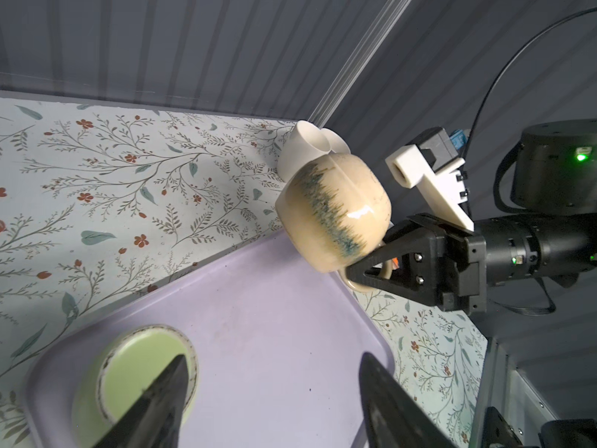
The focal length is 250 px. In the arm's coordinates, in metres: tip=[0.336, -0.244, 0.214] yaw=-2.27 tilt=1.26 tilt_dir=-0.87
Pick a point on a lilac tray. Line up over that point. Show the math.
Lilac tray: pixel (276, 325)
Spot straight below the gripper: (168, 432)
Offset right in the picture ≈ 0.110 m
Offset up in the picture ≈ 0.108 m
Picture right, in the arm's axes = (cos(yaw), sin(yaw)) = (cos(-2.27), sin(-2.27)) = (-0.644, -0.765)
Picture up, in the arm's axes = (-sin(yaw), cos(yaw)) = (0.765, -0.644)
Move = offset right × picture right + offset up × picture up = 0.110 × (-0.644, -0.765) + 0.108 × (0.765, -0.644) = (0.012, -0.154) m
New position = tip + move = (0.336, -0.244) + (0.012, -0.154) = (0.348, -0.398) m
Length of the move = √(0.012² + (-0.154)²) = 0.154 m
Lined up to begin with (within 0.02 m)? 0.154 ≥ 0.02, so no
